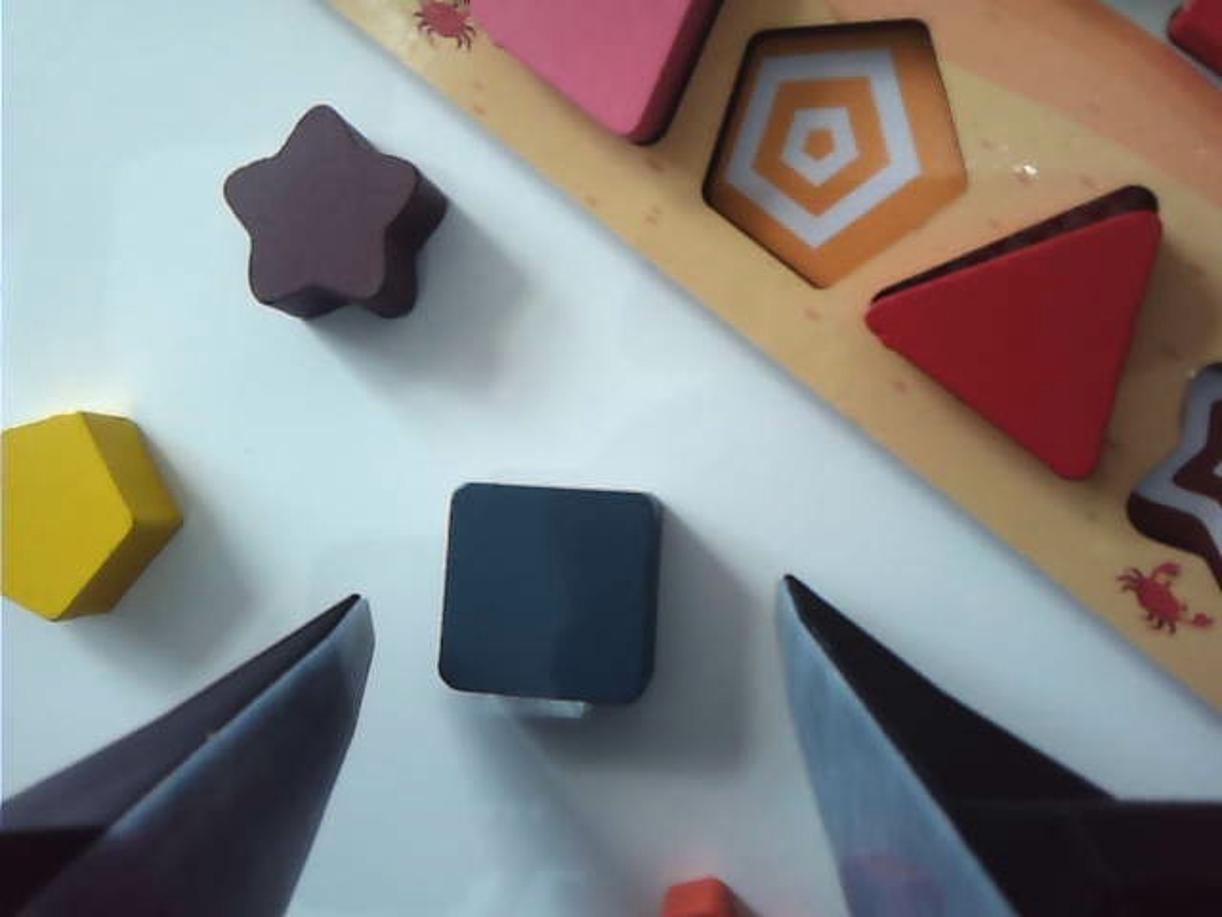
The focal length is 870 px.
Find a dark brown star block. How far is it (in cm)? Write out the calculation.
Position in the image: (329, 213)
Edges: (241, 166), (417, 291)
Apparent size = sqrt((417 - 241)^2 + (291 - 166)^2) = 216 px
True size ≈ 3.5 cm
Distance = focal length * true size / apparent size = 870 * 3.5 / 216 = 14.1 cm
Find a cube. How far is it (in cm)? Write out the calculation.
Position in the image: (548, 595)
Edges: (443, 596), (656, 608)
Apparent size = sqrt((656 - 443)^2 + (608 - 596)^2) = 213 px
True size ≈ 3.3 cm
Distance = focal length * true size / apparent size = 870 * 3.3 / 213 = 13.5 cm
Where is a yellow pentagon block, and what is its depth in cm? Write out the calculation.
Position in the image: (77, 512)
Edges: (91, 413), (91, 614)
Apparent size = 614 - 413 = 201 px
True size ≈ 3.5 cm
Distance = focal length * true size / apparent size = 870 * 3.5 / 201 = 15.1 cm
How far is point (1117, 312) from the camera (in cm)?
10.9
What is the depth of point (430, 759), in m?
0.150
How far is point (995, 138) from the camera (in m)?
0.117
